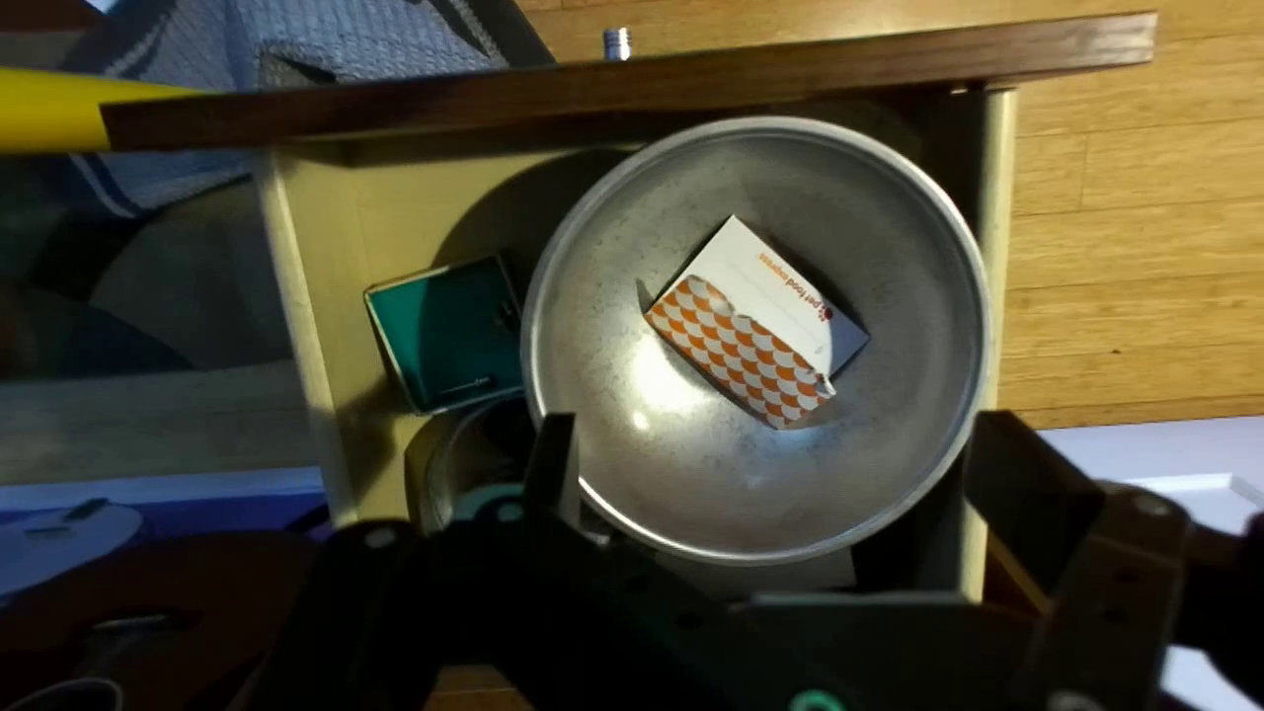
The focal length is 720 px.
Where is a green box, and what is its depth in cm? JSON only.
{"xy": [445, 335], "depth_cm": 37.0}
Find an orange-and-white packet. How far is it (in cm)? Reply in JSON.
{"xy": [750, 325], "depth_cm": 33.4}
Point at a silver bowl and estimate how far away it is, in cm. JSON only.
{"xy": [633, 435], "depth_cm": 36.1}
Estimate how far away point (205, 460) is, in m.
1.471
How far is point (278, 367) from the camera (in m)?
1.399
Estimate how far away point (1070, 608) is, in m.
0.085
